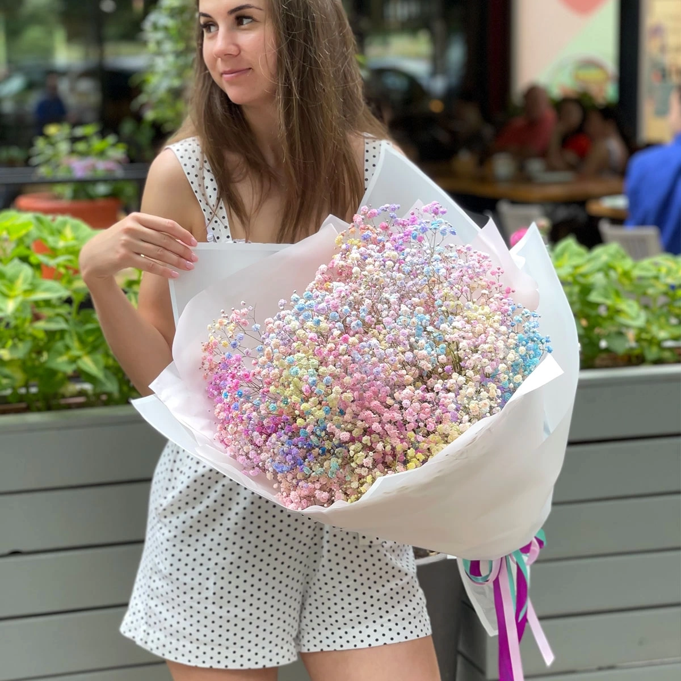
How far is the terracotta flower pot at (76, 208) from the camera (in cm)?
314.5
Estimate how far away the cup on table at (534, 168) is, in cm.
712.5
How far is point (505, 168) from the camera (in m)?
7.230
